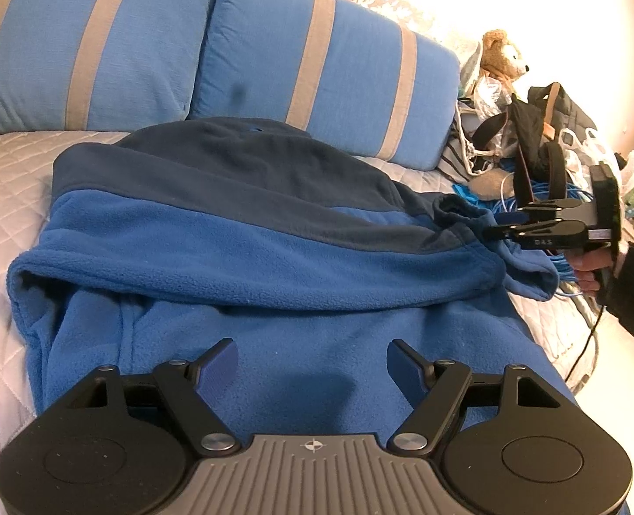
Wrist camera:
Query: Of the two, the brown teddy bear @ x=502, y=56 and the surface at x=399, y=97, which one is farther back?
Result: The brown teddy bear @ x=502, y=56 is further.
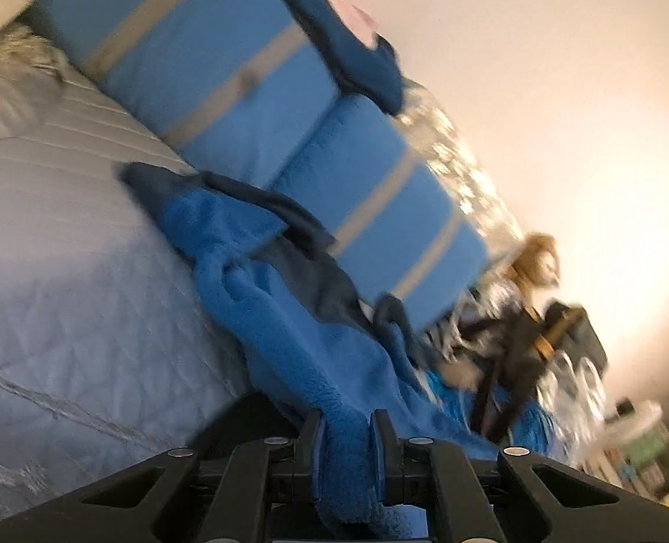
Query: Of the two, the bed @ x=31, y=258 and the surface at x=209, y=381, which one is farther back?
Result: The surface at x=209, y=381 is further.
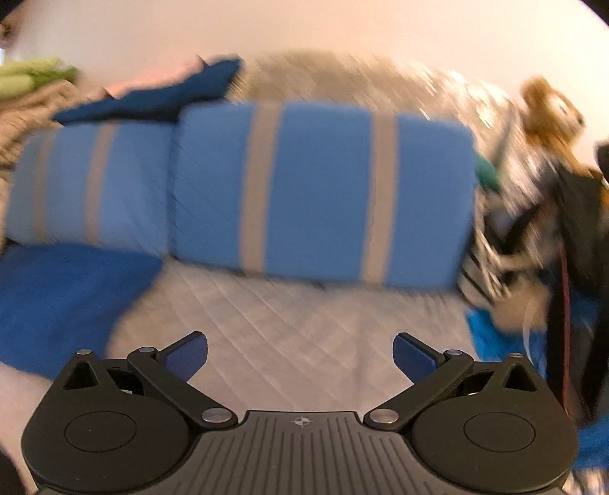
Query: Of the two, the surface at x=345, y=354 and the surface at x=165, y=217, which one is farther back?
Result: The surface at x=165, y=217 is further.
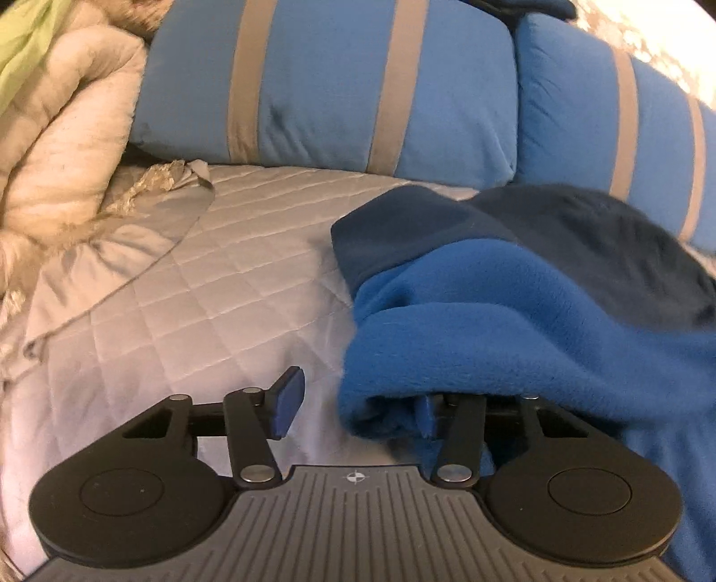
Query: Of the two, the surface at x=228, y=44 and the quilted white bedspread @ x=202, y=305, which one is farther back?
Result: The surface at x=228, y=44 is further.
